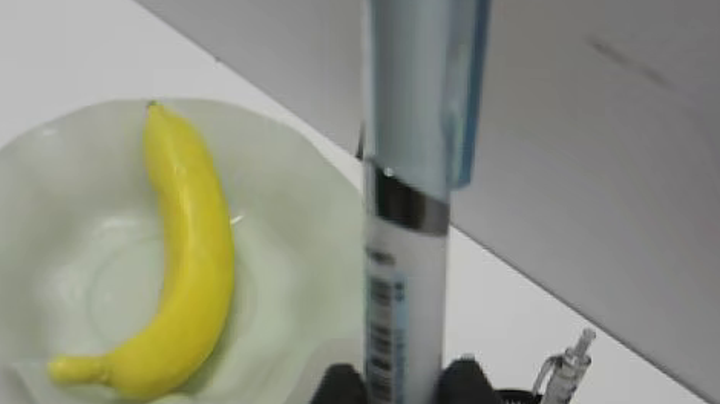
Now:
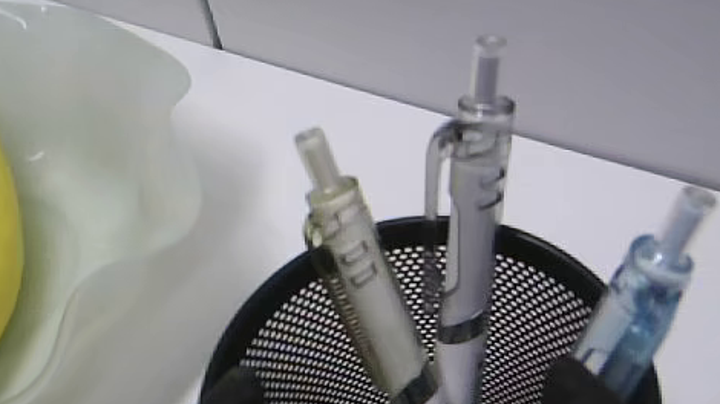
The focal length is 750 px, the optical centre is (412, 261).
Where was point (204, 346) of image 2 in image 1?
hidden
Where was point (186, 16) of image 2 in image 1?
[343, 132]
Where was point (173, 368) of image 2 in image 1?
hidden
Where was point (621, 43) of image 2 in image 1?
[631, 273]
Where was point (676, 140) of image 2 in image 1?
[645, 335]
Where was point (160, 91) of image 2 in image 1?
[345, 214]
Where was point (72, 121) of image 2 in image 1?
[267, 200]
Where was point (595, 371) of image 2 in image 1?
on the gripper
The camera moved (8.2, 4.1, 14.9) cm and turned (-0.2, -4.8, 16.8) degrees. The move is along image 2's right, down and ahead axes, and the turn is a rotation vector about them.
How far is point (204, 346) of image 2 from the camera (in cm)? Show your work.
Match in image 1: hidden, so can't triangulate
Estimated depth ~ 24.6 cm
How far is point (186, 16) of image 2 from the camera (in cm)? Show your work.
Match in image 1: (343, 132)
Lens distortion: small
With the camera's turn undone = (343, 132) rotated by (0.2, 4.8, -16.8) degrees = (371, 146)
Shift in x = 371 - 186 = 185 px
Pixels from centre = 371 - 412 = -41 px
Depth = (focal length * move right - pixels from centre * move ahead) / shift = (750 * 8.2 - (-41) * 14.9) / 185 = (6150 - (-610.9)) / 185 = 6760.9 / 185 = 36.5 cm
